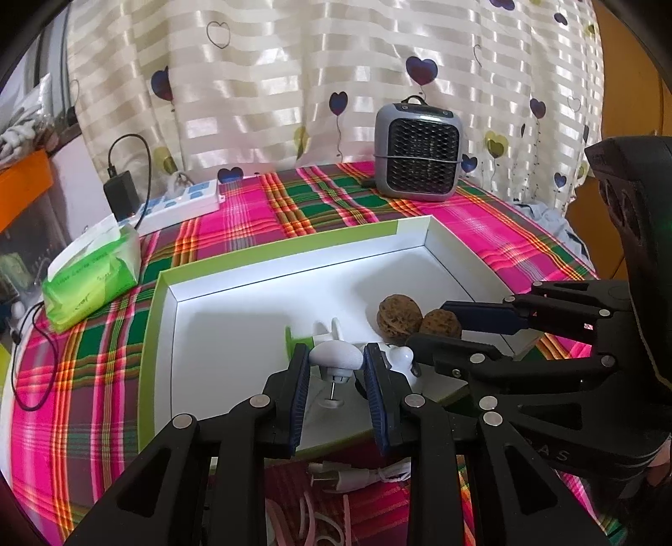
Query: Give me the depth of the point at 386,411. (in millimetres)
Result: 75 millimetres
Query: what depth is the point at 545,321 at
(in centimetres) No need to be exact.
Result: 11 centimetres
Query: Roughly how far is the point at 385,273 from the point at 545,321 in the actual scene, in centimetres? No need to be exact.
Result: 13 centimetres
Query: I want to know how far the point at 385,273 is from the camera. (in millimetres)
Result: 216 millimetres
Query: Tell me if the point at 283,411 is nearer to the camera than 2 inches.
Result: No
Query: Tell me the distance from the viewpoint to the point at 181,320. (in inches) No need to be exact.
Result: 7 inches
